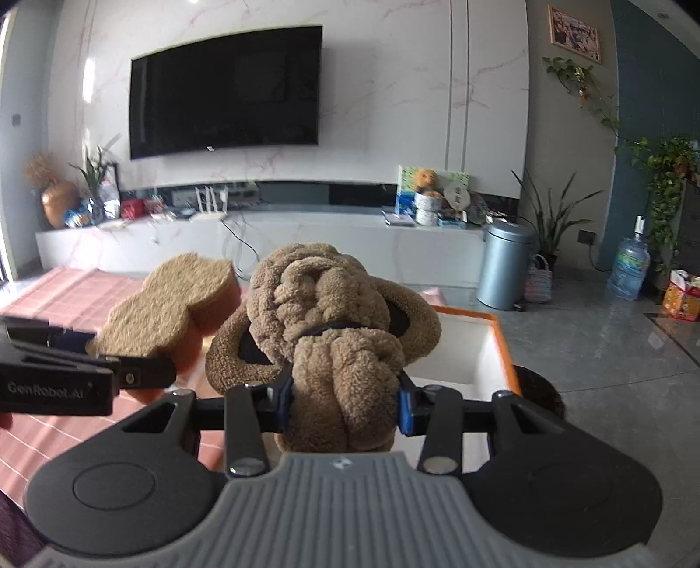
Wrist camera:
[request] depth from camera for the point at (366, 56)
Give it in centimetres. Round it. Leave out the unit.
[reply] 140
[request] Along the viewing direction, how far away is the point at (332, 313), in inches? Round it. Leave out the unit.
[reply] 5
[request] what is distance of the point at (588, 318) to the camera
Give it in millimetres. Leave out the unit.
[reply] 1405
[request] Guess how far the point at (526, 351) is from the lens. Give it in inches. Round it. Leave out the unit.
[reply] 47
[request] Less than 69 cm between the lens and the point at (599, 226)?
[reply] No.
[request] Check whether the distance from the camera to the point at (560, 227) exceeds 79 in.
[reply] No.
